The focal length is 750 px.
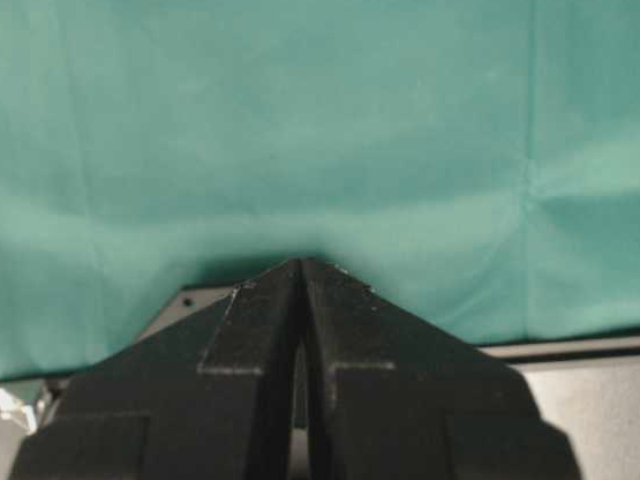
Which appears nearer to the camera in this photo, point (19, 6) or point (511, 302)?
point (19, 6)

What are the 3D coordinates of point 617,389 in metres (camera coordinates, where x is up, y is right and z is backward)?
(-0.089, 0.177, -0.450)

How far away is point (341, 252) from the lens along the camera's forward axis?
40.7cm

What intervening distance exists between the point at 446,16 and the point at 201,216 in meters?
0.159

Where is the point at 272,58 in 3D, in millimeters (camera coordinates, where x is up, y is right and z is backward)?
(89, -23, -366)

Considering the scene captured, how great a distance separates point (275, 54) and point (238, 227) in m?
0.093

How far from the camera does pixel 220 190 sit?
0.391 metres

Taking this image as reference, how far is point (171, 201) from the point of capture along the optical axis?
1.286 ft

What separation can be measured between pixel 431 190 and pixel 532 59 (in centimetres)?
8.2

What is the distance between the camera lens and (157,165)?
384 millimetres

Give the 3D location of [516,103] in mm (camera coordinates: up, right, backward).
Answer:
(69, 99, -381)

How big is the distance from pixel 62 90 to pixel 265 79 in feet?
0.329

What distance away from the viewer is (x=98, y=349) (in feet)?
1.388

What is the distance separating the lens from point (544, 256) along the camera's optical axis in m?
0.414

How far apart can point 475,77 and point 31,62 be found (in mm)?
218

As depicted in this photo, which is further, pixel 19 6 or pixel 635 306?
pixel 635 306

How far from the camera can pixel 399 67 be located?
1.217 ft

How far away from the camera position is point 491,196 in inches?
15.70

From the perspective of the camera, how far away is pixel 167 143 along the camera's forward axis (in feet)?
1.246

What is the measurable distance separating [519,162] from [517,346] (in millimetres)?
109
